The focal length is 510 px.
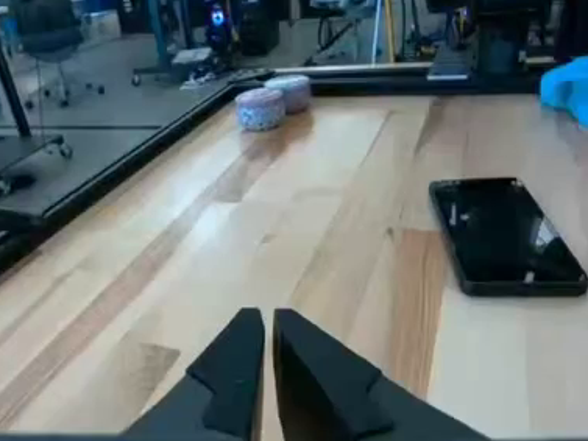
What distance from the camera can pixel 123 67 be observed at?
4.28 metres

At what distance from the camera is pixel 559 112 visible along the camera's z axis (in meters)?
0.61

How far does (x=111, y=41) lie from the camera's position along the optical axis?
423.0cm

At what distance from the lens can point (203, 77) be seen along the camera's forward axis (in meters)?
4.06

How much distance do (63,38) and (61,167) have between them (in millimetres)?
1281

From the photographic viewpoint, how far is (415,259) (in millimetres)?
376

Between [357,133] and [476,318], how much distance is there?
338 mm

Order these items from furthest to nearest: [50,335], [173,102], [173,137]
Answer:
[173,102] > [173,137] > [50,335]

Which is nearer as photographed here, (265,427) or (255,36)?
(265,427)

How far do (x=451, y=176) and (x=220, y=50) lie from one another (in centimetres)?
418.2

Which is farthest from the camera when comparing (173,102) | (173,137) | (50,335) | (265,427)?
(173,102)

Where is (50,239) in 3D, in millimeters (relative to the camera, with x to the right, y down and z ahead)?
(-227, 17, 444)

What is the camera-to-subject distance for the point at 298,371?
0.08 m

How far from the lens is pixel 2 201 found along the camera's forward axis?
2372 mm

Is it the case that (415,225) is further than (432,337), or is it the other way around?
(415,225)

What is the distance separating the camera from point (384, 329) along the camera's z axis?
0.31 m

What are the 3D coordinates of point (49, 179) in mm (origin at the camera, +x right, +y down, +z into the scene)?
(-1332, -224, 2596)

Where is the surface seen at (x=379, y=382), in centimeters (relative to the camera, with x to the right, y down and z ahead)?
(1.2, 2.3, 7.2)

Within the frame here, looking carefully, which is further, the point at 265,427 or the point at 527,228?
the point at 527,228

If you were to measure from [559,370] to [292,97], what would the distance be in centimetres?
49.5

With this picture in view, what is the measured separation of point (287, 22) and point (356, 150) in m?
4.31

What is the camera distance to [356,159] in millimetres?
546
